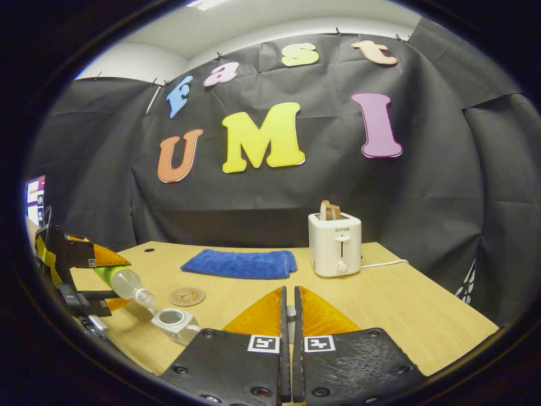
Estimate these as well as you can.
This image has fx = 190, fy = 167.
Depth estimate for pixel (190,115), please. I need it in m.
0.853 metres
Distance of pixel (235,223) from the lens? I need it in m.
0.726 metres
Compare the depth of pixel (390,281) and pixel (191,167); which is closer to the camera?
Pixel (390,281)
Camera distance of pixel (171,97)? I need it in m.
0.941 metres
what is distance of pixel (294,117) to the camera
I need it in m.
0.645 metres
